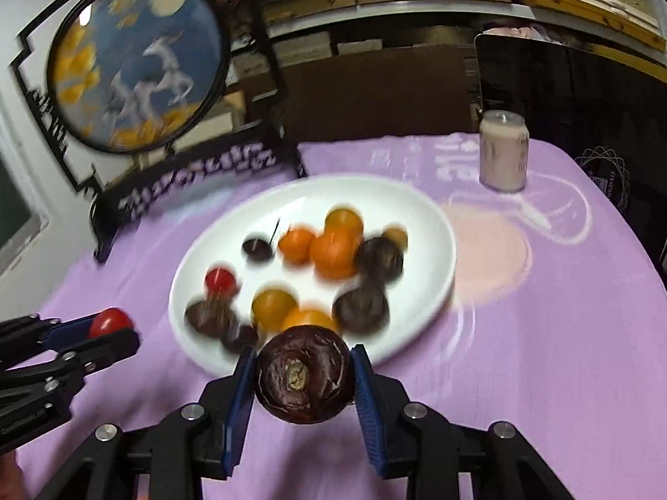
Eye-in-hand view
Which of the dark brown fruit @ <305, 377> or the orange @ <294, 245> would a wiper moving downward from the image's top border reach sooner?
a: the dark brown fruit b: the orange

b

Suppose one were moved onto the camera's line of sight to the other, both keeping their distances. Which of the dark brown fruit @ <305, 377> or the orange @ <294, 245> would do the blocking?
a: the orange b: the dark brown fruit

b

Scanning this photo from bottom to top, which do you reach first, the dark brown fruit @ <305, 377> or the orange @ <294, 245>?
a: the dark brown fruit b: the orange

a

